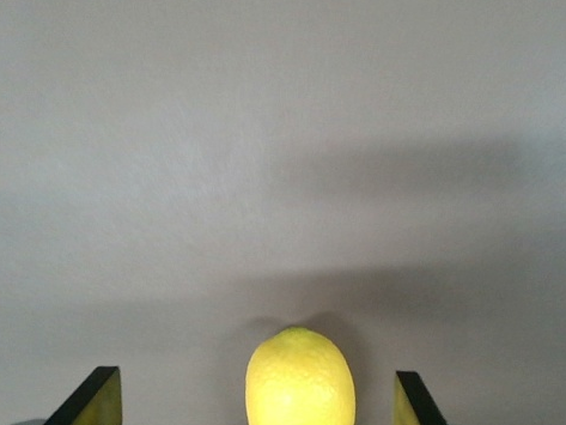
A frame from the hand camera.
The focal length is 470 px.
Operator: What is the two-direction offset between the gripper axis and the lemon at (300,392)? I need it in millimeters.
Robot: 17 millimeters right; 30 millimeters down
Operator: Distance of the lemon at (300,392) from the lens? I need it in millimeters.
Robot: 229 millimeters
